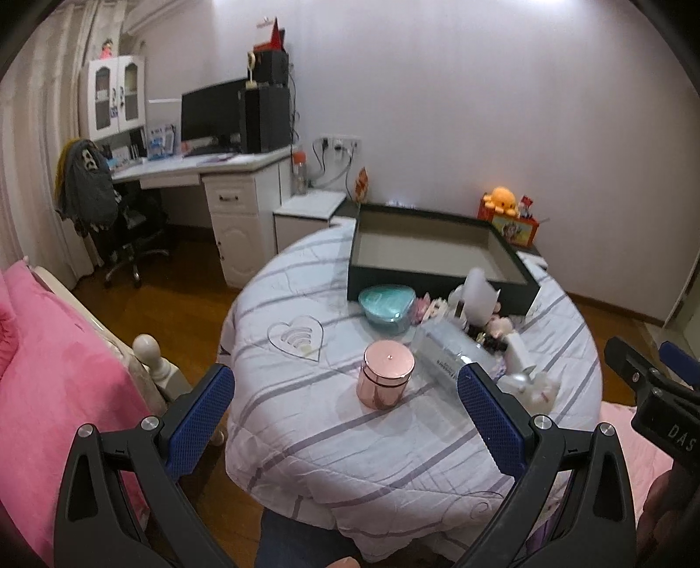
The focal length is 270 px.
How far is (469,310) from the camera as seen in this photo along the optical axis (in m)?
0.280

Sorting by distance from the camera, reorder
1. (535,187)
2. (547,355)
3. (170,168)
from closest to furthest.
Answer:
(547,355) → (170,168) → (535,187)

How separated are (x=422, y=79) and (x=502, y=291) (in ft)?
4.450

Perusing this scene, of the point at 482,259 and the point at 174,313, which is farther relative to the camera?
the point at 174,313

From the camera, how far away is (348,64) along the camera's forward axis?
1.100 metres

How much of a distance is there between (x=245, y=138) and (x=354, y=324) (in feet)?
4.119

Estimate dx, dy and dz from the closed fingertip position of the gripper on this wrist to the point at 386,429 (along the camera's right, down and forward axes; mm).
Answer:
(39, 92, 84)

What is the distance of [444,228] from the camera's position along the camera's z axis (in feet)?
1.695

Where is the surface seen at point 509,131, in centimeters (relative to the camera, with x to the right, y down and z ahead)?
(92.2, -86.9, 109.7)

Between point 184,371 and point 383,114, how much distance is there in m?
1.630

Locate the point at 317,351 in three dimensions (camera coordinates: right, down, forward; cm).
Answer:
(-2.8, 6.9, 28.4)

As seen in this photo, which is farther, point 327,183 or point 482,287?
point 327,183

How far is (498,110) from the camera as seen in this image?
1.051 meters

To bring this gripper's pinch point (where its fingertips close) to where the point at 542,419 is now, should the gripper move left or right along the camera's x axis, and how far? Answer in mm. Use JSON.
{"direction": "right", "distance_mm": 65}

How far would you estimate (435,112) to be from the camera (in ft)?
3.830

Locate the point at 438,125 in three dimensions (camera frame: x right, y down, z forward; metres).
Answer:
(0.517, -0.883, 1.205)

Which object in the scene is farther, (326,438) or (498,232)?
(498,232)

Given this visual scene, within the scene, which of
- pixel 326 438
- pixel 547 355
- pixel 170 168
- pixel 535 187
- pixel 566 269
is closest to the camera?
pixel 326 438

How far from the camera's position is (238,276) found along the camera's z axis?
144.0 centimetres

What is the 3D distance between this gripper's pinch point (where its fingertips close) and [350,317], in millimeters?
200

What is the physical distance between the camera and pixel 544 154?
109.5 centimetres

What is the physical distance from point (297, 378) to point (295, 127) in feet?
5.099

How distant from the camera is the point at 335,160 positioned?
1452 millimetres

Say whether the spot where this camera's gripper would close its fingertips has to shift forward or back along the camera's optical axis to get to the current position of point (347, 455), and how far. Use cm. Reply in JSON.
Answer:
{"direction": "forward", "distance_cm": 6.4}

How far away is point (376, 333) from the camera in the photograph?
1.021 feet

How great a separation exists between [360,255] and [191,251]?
1.799 meters

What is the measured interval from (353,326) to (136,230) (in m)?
1.787
